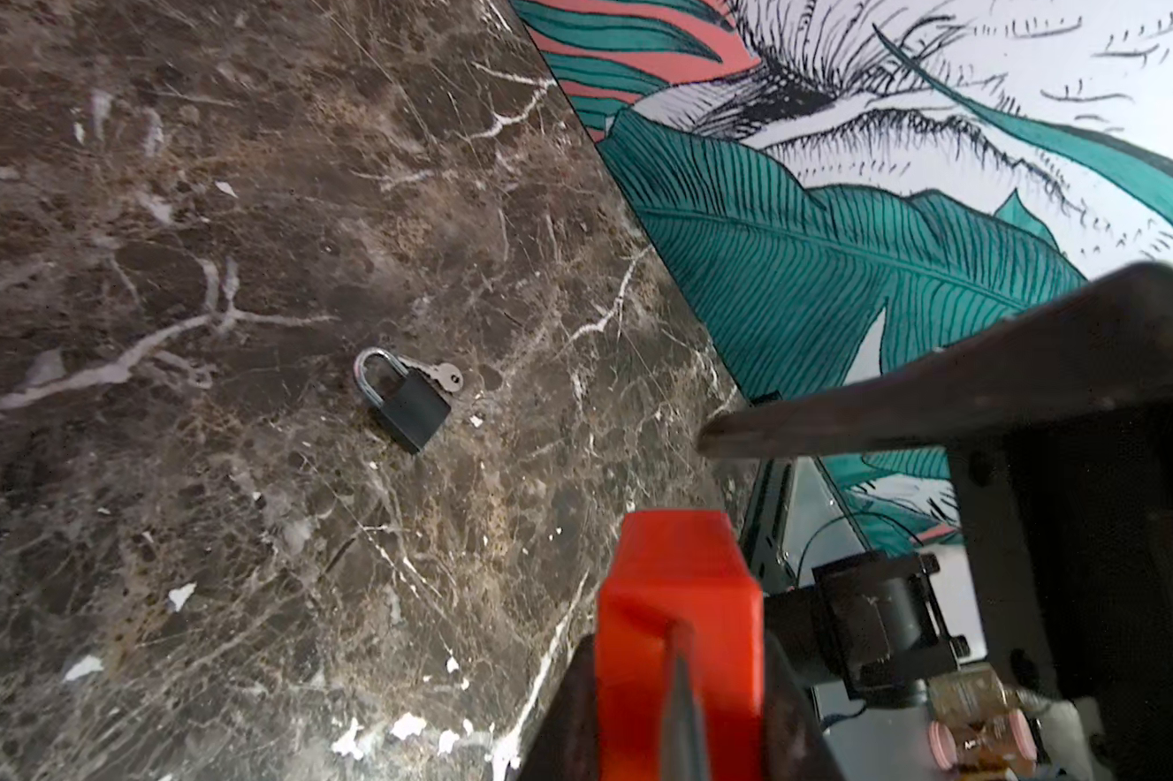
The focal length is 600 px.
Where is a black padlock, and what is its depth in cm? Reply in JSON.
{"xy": [412, 412], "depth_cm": 29.2}
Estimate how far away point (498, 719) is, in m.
0.278
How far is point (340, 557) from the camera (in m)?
0.250
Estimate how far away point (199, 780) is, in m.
0.190
